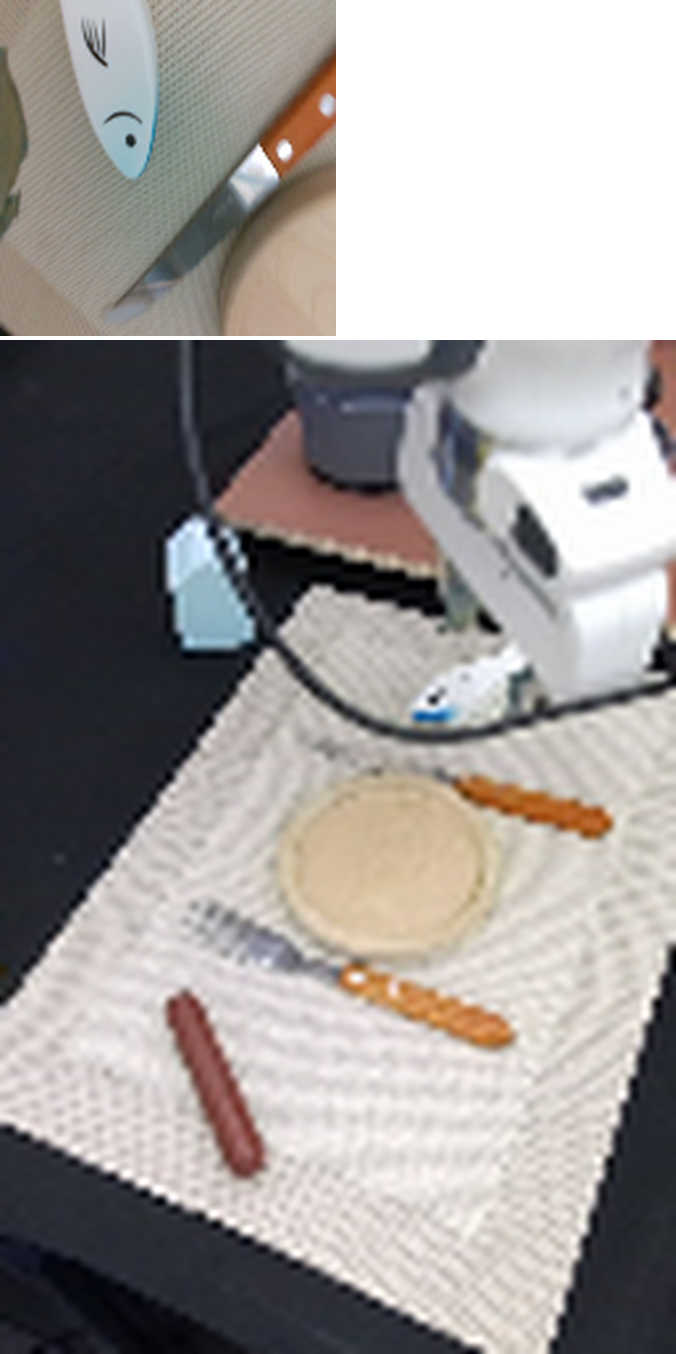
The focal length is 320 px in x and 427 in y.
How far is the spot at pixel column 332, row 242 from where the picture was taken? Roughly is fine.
17 cm.
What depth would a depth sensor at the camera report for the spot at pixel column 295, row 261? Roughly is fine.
17 cm.
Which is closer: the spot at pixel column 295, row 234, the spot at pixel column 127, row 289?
The spot at pixel column 295, row 234.
